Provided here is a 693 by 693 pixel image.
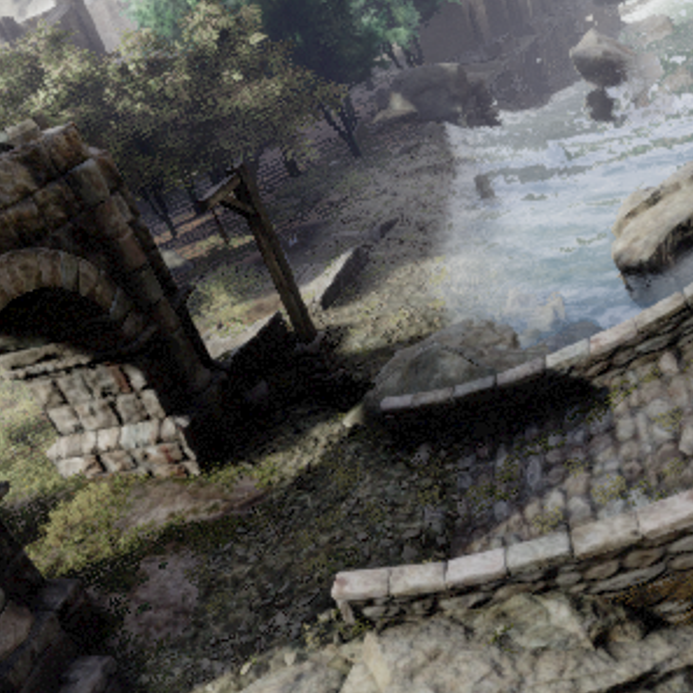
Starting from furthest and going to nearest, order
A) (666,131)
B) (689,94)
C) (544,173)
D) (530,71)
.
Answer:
1. (530,71)
2. (689,94)
3. (666,131)
4. (544,173)

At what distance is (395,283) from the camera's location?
21.0 meters

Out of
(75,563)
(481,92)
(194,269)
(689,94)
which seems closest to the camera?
(75,563)

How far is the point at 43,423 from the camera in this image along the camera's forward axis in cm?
1753

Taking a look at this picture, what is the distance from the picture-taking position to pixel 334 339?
17857 mm

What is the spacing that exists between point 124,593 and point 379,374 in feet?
20.3

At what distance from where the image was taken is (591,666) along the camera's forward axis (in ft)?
24.6

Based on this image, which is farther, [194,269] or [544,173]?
[544,173]

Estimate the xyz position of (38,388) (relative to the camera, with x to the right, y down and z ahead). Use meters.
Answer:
(-5.59, 0.75, 13.48)

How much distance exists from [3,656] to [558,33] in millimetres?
79519

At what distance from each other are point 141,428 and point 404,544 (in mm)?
5626

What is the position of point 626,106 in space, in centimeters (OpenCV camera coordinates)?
(1339, -1155, 3574)

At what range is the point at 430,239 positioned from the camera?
24.1m

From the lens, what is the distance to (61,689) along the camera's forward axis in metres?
9.16

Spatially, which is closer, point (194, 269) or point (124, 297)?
point (124, 297)

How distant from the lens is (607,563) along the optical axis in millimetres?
7797

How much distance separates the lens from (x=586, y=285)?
19.6 meters

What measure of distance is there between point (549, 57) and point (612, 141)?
1362 inches

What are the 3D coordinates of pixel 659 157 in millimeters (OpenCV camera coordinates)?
(11793, -7171, 28233)

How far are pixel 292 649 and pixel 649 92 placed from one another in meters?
37.5

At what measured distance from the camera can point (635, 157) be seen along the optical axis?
29049 mm

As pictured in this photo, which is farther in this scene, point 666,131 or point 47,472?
point 666,131

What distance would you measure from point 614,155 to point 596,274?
1229 centimetres
